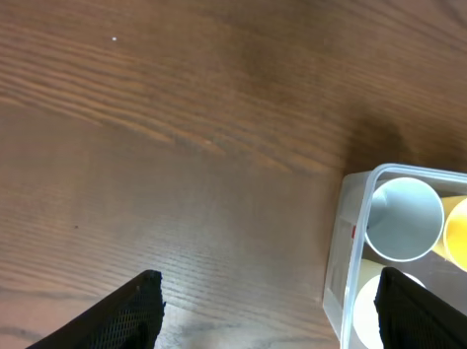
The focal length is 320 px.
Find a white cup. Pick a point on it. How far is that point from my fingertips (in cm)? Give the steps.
Where the fingertips would meet: pixel (259, 285), depth ≈ 9.5 cm
White cup: pixel (406, 220), depth ≈ 33.3 cm
Forward = object depth - fingertip depth = 33.3 - 9.5 = 23.8 cm
Right of the fingertips ≈ 15.0 cm
Down from the fingertips ≈ 1.7 cm
Total distance = sqrt(forward^2 + right^2 + down^2) = sqrt(23.8^2 + 15.0^2 + 1.7^2) = 28.2 cm
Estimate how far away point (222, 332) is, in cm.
36.0
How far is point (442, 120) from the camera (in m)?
0.388
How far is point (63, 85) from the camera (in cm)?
33.7
